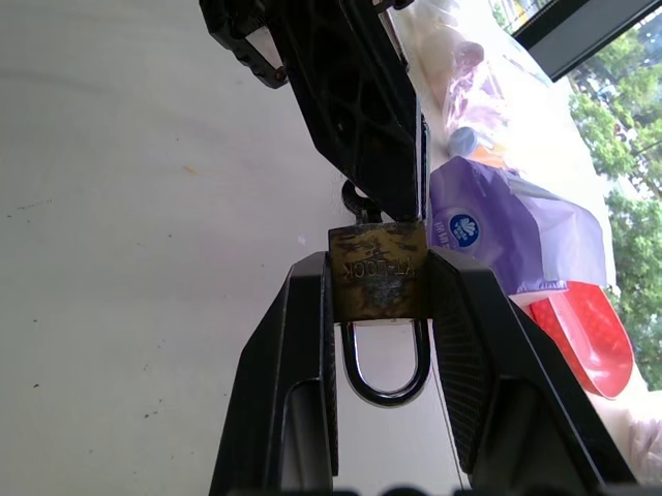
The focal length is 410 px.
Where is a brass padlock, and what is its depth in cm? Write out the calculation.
Pixel: (378, 258)
Edge pixels: (377, 223), (381, 318)
Apparent size = √((381 − 377)² + (318 − 223)²) = 95 px
True size ≈ 2.3 cm
Depth = focal length × true size ÷ apparent size = 410 × 2.3 ÷ 95 = 9.9 cm
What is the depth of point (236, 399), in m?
0.060
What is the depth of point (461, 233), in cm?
30.2
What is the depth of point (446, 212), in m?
0.312
